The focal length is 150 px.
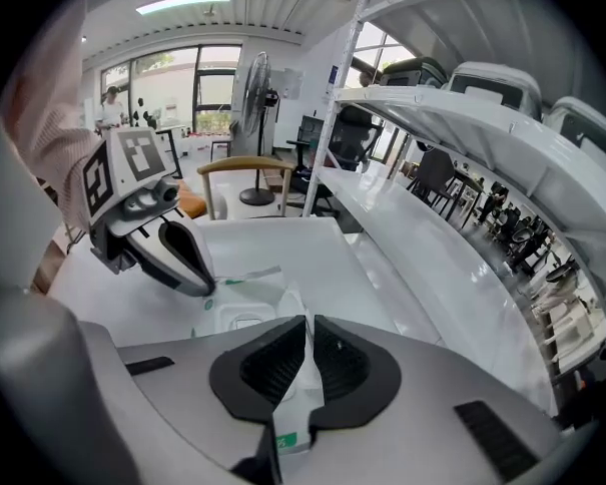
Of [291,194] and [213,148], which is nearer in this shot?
[291,194]

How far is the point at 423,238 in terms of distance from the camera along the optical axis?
1.397 ft

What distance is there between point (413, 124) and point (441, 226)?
0.546 metres

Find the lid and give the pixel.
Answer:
(297, 400)

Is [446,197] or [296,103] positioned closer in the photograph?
[446,197]

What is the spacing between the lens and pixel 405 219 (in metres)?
0.495

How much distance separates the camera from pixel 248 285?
171mm

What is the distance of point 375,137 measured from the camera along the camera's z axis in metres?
1.038

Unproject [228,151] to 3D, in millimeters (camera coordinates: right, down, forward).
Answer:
(-1452, -1763, 2540)

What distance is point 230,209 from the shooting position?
4.825ft

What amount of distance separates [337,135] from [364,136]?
0.279 m

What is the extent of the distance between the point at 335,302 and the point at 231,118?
3.575m

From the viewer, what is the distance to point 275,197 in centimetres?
179.4

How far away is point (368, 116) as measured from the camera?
99.9 cm

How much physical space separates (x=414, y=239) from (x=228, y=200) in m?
1.732

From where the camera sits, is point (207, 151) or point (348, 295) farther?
point (207, 151)

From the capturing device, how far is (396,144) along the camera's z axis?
3.993 metres

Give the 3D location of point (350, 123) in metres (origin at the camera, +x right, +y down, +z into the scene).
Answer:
(0.422, -1.090, 1.141)
